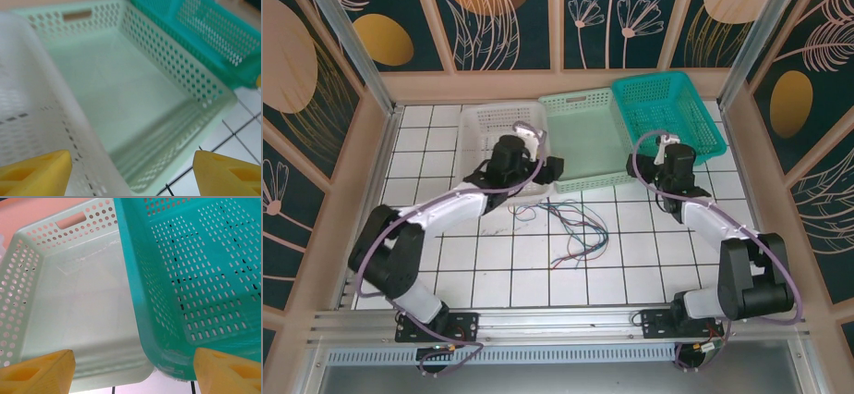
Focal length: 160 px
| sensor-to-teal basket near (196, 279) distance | 251 mm. |
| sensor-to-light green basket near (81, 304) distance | 297 mm. |
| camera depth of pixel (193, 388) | 185 mm. |
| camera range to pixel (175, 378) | 106 mm. |
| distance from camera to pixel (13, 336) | 297 mm. |
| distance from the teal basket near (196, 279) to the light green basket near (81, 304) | 202 mm. |
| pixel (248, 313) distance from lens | 204 mm. |
